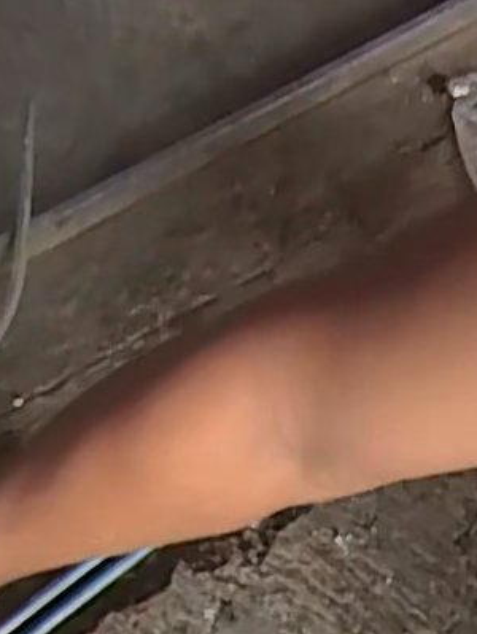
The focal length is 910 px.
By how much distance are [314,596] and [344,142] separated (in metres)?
0.470

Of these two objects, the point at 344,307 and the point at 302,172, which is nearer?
the point at 344,307

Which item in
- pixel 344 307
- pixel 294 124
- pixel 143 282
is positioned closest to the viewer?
pixel 344 307

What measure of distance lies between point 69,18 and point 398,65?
41.2cm

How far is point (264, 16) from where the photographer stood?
1120mm

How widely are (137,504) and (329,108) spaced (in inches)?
25.32

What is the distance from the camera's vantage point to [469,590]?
0.589 meters

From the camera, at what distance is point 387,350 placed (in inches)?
10.19

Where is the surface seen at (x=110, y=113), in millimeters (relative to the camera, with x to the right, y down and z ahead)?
(-134, -212, 982)

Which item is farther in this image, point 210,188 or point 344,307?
point 210,188

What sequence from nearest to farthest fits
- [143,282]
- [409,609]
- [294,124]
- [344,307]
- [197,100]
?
[344,307] < [409,609] < [143,282] < [294,124] < [197,100]

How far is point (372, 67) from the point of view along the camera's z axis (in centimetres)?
95.1

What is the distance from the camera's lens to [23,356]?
2.425 ft

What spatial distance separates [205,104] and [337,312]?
0.775 metres

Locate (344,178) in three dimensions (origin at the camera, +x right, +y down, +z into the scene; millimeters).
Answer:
(99, -128, 867)

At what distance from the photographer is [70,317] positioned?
0.769 metres

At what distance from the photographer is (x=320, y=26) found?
3.775ft

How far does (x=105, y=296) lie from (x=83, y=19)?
18.27 inches

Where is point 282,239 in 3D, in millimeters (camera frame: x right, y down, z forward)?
(39, -69, 823)

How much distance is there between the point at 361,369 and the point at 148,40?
868mm

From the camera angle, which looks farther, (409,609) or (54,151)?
(54,151)

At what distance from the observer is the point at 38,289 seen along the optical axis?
784 mm

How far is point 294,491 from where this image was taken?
331 mm
